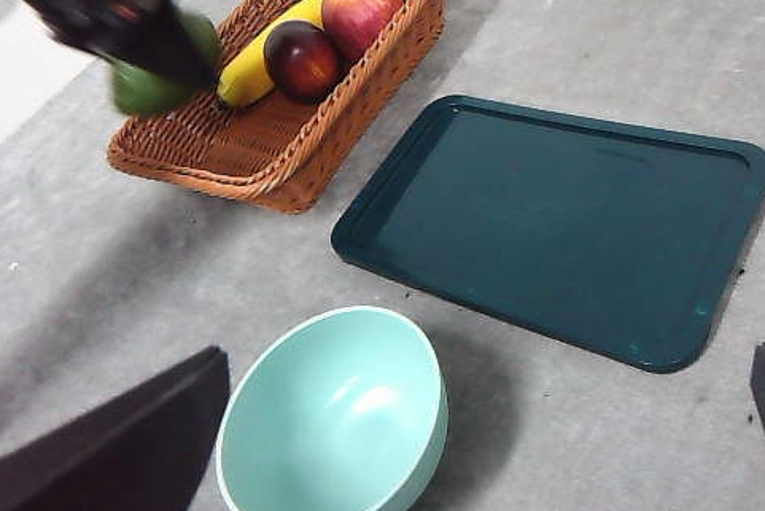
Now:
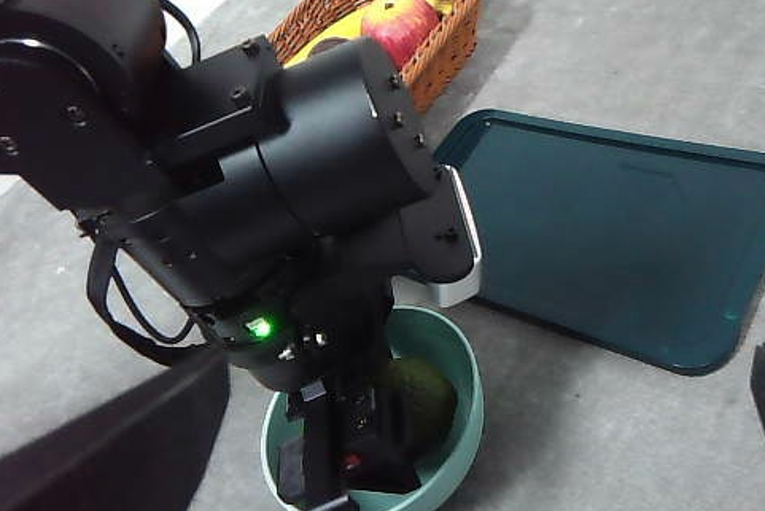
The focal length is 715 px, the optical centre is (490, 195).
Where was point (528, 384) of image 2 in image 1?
[495, 383]
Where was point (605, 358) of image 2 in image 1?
[573, 356]
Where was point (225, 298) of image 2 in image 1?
moved
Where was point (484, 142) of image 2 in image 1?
[451, 129]
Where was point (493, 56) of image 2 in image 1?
[461, 39]
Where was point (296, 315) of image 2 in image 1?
moved
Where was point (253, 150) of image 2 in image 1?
moved
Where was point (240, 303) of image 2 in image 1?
moved
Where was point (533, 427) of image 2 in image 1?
[500, 428]
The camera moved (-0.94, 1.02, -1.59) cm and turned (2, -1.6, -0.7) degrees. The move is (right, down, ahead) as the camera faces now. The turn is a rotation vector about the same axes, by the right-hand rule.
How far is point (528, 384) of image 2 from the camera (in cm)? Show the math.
Match in image 1: (495, 383)
Lens distortion: small
Without the rotation = (495, 383) rotated by (-2, 1.6, 0.7) degrees = (513, 410)
Parallax in y = 410 - 384 = 26 px
Pixels from centre = 410 - 195 = 215 px
Depth = (focal length × move down - pixels from centre × move ahead) / parallax = (715 × 1.02 - 215 × (-1.59)) / 26 = (729.3 - (-341.85)) / 26 = 1071.15 / 26 = 41.2 cm
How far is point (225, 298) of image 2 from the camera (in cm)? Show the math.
Match in image 1: it moved, so can't triangulate
Depth by eye ≈ 27.1 cm
